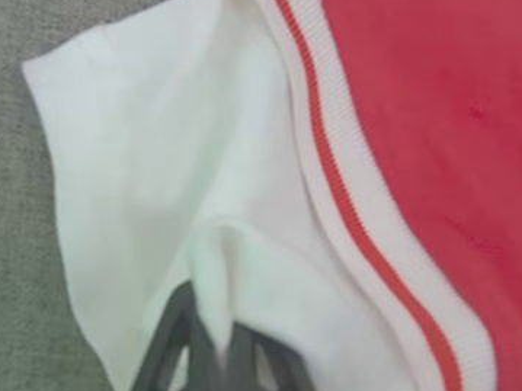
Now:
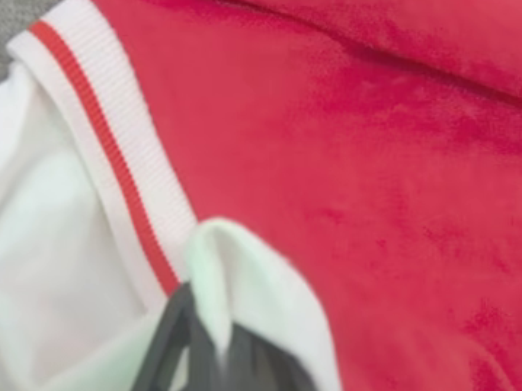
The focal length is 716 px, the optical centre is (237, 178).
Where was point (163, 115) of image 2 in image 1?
[334, 8]
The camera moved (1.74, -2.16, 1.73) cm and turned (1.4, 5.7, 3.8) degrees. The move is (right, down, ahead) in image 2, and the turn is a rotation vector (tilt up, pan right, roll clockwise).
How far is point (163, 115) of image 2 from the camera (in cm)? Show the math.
Match in image 1: (334, 8)
Lens distortion: small
Corrected for the turn = (334, 8) rotated by (-1.4, -5.7, -3.8) degrees = (251, 24)
Disparity in y = 24 − 115 = -91 px
Pixels from centre = 24 − 178 = -154 px
Depth = (focal length × move down − pixels from centre × move ahead) / disparity = (716 × (-2.16) − (-154) × 1.73) / (-91) = (-1546.56 − (-266.42)) / (-91) = -1280.14 / (-91) = 14.1 cm
